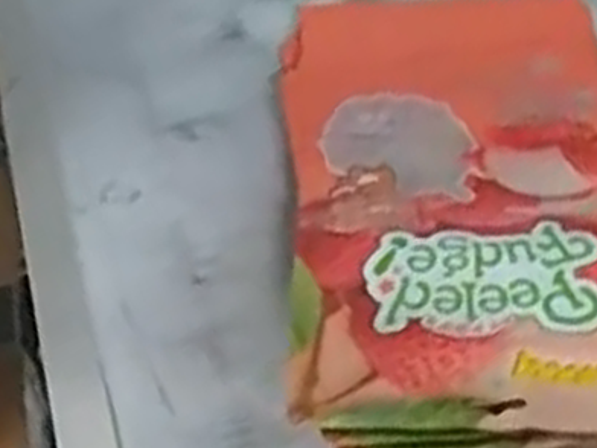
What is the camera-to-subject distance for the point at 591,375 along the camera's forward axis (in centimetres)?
47.0

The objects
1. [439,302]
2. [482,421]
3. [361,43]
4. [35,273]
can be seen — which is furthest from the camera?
[361,43]

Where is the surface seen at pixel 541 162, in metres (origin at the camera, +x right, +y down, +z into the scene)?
(0.113, -0.029, 0.563)

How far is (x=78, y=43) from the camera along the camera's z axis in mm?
673

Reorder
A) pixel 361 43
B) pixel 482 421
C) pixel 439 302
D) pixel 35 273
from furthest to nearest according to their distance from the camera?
1. pixel 361 43
2. pixel 35 273
3. pixel 439 302
4. pixel 482 421

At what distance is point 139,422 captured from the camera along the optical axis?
1.652 ft

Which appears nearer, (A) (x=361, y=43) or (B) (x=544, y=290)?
(B) (x=544, y=290)

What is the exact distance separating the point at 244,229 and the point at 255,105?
9.2 centimetres

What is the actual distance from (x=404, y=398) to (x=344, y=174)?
133 millimetres

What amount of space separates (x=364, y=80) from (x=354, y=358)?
187 mm

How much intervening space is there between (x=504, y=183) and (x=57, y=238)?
0.21 metres

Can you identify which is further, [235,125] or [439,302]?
[235,125]

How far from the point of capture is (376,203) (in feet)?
1.79

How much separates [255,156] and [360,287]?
144mm

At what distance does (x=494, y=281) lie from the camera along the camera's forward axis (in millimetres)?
501

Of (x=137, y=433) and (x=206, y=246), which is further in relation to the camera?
(x=206, y=246)

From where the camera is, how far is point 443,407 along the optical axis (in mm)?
456

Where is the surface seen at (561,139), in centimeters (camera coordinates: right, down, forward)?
(12.5, -4.0, 57.6)

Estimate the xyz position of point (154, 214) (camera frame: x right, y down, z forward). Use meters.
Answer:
(-0.072, -0.005, 0.599)

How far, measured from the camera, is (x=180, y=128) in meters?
0.64

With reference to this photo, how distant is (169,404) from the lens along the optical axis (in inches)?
20.18

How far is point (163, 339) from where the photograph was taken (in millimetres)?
537

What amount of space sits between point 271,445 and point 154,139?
0.20 metres
